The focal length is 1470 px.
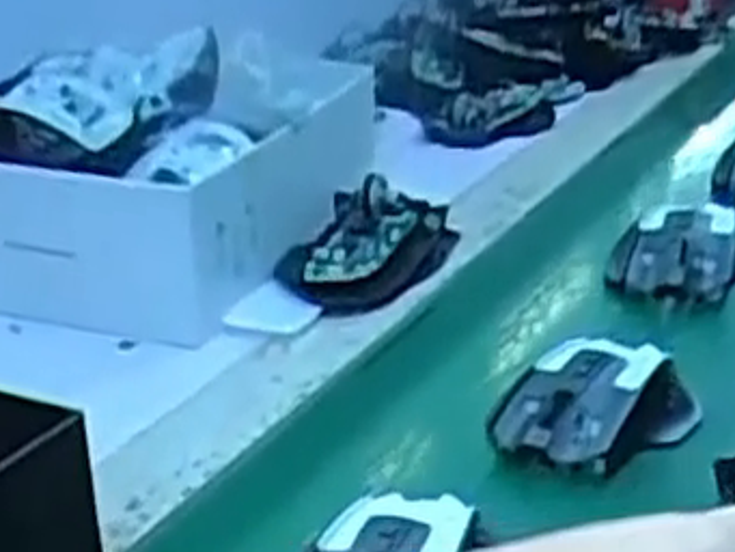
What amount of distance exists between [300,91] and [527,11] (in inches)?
13.06

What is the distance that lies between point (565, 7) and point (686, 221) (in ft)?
1.39

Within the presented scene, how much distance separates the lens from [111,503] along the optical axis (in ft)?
2.04

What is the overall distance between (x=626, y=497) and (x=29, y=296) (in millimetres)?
345

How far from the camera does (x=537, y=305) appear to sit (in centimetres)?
85.4

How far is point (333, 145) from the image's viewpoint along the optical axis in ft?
2.87

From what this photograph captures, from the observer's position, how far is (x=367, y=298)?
793 millimetres

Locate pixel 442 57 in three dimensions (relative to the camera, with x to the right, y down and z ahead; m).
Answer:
(0.059, -0.169, 1.158)

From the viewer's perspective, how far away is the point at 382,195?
84.9 centimetres

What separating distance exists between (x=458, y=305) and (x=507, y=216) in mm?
135

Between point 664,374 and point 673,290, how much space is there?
0.439 ft

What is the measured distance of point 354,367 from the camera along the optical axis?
73.9 centimetres

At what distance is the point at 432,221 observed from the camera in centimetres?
87.7

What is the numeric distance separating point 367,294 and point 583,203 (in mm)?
237

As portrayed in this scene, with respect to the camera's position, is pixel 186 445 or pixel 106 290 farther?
pixel 106 290

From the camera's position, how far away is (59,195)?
757 mm

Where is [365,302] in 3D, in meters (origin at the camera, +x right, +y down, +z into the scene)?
(-0.001, 0.015, 0.792)

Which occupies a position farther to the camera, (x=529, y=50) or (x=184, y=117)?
(x=529, y=50)

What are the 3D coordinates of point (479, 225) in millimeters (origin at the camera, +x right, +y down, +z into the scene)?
(69, -31, 913)

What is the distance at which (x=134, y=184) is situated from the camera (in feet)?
2.42

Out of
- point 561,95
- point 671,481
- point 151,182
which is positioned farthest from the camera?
point 561,95

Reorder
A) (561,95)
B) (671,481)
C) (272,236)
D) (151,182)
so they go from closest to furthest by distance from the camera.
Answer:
1. (671,481)
2. (151,182)
3. (272,236)
4. (561,95)

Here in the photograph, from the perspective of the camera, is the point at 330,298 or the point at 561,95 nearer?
the point at 330,298
